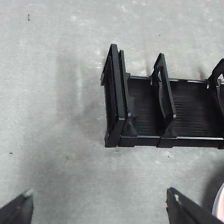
the rack located at x=193, y=109 left-right offset: 14.7 centimetres to the right.
end effector to the rack located at x=193, y=109 axial: 31.6 centimetres.
